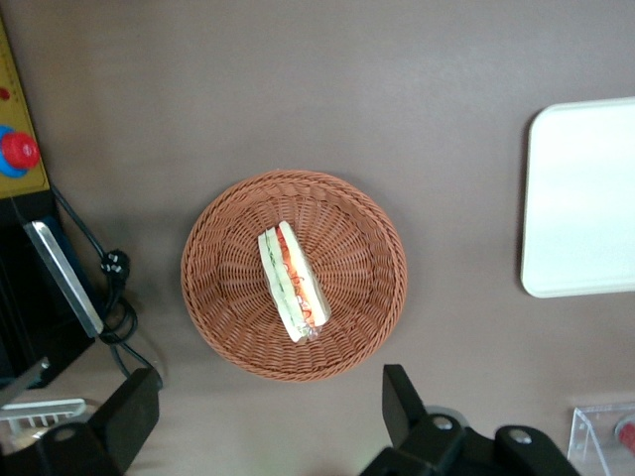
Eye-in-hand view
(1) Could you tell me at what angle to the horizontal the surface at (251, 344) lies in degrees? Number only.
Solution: 56
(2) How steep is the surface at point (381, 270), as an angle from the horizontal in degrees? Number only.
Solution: 61
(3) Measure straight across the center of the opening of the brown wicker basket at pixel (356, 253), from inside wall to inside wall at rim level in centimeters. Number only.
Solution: 27
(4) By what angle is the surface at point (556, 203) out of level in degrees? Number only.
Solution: 1
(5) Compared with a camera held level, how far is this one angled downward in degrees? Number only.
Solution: 75
